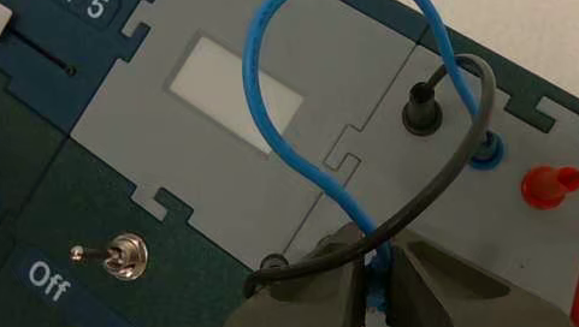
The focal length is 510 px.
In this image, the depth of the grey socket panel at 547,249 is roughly 15.8cm.
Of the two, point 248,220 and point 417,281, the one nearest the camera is point 417,281.
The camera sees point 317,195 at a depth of 18.2cm.
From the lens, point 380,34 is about 18.1cm away.
